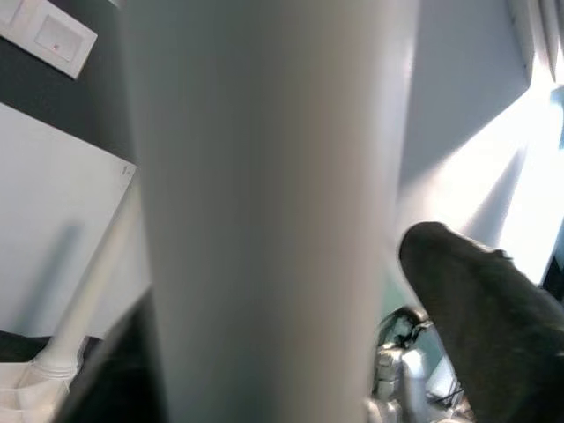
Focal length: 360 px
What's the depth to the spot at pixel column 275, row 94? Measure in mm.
Its depth is about 61mm.
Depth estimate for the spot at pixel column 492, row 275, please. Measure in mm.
That's 69mm.
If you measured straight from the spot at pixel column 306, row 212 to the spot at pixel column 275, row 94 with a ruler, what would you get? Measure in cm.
That's roughly 2.1cm.
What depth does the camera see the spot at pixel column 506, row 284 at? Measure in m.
The camera is 0.066m from the spot at pixel column 506, row 284.
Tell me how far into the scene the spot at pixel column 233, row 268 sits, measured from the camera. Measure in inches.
Looks like 2.5in.
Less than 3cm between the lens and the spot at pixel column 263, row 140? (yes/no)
no
